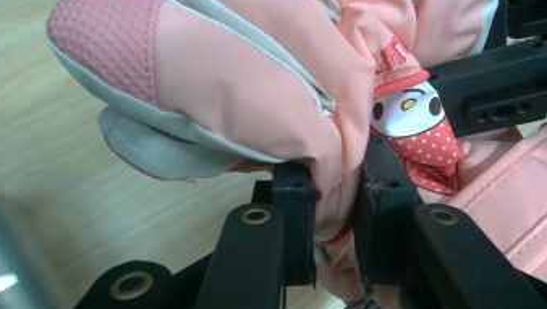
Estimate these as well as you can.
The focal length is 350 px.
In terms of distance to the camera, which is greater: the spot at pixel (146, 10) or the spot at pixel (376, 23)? the spot at pixel (376, 23)
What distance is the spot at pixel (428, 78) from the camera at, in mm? 90 mm
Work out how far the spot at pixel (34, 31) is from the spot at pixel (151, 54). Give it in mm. 294 mm
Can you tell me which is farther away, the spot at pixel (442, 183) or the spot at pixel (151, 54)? the spot at pixel (442, 183)
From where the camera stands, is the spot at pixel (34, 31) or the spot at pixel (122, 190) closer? the spot at pixel (122, 190)
